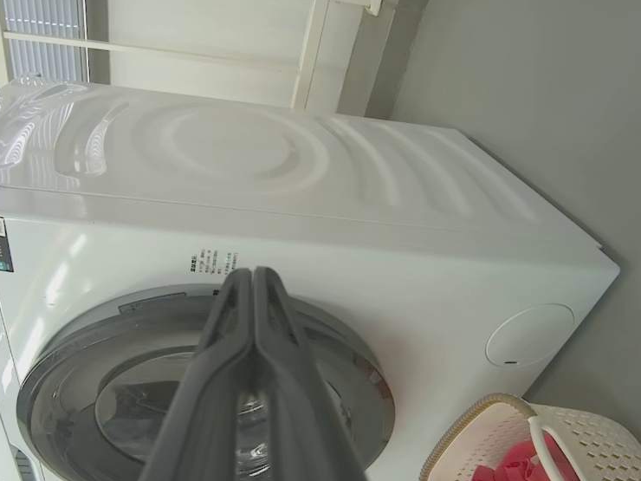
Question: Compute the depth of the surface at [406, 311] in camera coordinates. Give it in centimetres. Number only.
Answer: 51

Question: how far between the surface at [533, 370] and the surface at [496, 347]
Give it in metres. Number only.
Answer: 0.08

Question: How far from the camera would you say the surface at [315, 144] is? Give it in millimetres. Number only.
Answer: 678

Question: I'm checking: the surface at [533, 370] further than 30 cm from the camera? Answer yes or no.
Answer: Yes.

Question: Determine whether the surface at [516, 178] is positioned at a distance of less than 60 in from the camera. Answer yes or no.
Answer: Yes.

